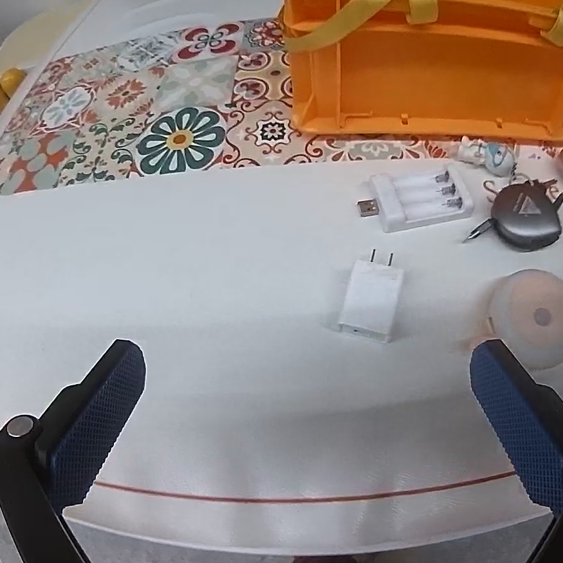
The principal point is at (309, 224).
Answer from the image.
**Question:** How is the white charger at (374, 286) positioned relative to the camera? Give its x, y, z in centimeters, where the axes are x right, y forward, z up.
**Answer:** (4.3, 25.1, -3.5)

